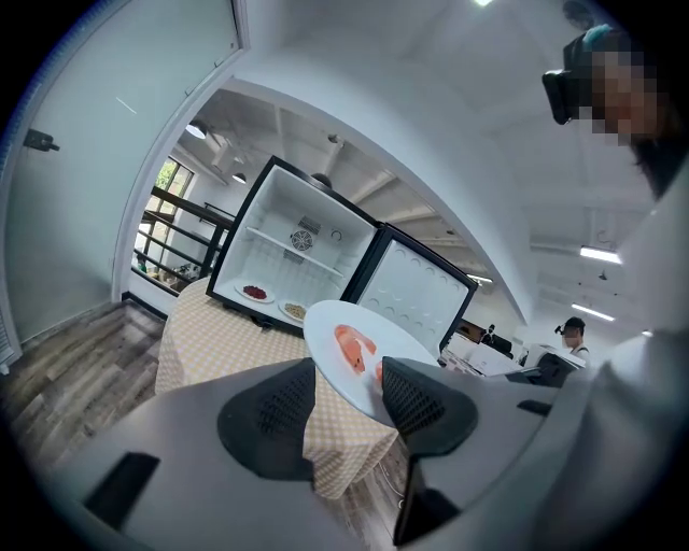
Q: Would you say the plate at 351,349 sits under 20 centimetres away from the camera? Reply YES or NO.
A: YES
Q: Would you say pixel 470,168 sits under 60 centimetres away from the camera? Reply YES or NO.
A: NO
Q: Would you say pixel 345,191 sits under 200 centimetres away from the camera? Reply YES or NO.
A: NO
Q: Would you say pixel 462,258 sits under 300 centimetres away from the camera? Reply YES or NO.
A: NO
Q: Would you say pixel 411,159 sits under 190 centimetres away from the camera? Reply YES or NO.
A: YES
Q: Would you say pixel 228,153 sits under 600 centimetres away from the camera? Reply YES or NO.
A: YES
